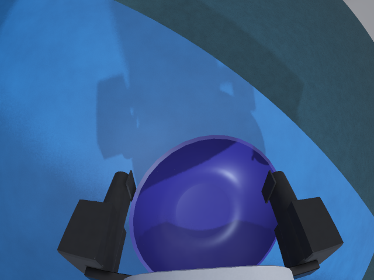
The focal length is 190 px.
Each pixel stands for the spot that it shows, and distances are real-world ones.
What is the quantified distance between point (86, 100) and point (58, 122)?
3.5 cm

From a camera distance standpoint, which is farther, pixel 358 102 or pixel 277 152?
pixel 358 102

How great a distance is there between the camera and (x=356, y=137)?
1.393 metres

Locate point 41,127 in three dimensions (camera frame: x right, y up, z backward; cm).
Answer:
(-14.4, 1.2, -14.8)

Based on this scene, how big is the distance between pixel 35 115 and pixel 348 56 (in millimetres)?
2844

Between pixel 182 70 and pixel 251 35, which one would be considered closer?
pixel 182 70

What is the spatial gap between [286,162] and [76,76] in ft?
0.852

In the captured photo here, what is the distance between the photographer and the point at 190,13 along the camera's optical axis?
1046 millimetres

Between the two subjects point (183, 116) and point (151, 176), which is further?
point (183, 116)

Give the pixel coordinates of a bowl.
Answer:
(203,207)

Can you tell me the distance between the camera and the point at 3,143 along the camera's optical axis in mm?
132

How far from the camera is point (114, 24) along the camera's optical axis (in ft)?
0.586

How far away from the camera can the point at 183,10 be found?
1037 mm

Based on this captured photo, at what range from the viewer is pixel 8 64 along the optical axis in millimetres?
140

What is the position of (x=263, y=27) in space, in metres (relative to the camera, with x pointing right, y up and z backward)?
(0.591, 0.871, -1.199)

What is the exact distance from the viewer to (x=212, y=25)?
107.4 centimetres

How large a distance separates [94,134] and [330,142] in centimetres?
166.3

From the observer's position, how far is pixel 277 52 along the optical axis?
1.194 meters
